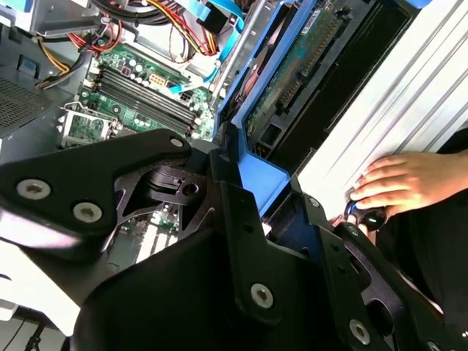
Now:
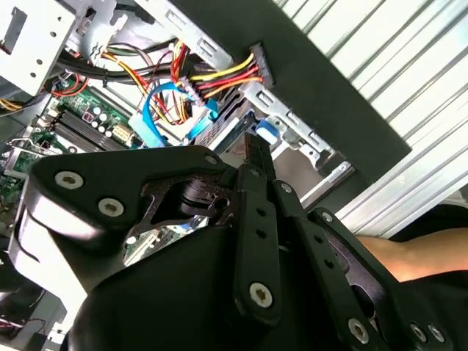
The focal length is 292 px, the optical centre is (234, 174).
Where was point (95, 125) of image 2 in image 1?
[133, 77]
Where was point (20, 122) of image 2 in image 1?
[68, 92]
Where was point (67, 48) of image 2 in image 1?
out of view
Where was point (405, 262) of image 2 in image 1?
[457, 170]
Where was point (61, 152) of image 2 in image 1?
[106, 113]
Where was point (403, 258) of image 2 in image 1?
[455, 166]
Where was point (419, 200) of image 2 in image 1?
[461, 103]
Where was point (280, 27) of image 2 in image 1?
out of view
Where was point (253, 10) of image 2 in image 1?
out of view
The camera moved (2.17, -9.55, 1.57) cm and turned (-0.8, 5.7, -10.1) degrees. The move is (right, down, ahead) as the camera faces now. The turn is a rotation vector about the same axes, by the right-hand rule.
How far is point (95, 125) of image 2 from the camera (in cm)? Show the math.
Same point in image 1: (133, 77)
Lens distortion: small
With the camera's turn undone = (133, 77) rotated by (0.8, -5.7, 10.1) degrees = (119, 49)
Parallax in y = 49 - 125 = -76 px
Pixels from centre = 49 - 174 = -125 px
Depth = (focal length * move down - pixels from centre * move ahead) / parallax = (292 * (-9.55) - (-125) * 1.57) / (-76) = (-2788.6 - (-196.25)) / (-76) = -2592.35 / (-76) = 34.1 cm
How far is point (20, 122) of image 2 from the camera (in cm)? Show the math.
Same point in image 1: (68, 92)
Lens distortion: small
With the camera's turn undone = (68, 92) rotated by (0.8, -5.7, 10.1) degrees = (45, 50)
Parallax in y = 50 - 122 = -72 px
Pixels from centre = 50 - 174 = -124 px
Depth = (focal length * move down - pixels from centre * move ahead) / parallax = (292 * (-9.55) - (-124) * 1.57) / (-72) = (-2788.6 - (-194.68)) / (-72) = -2593.92 / (-72) = 36.0 cm
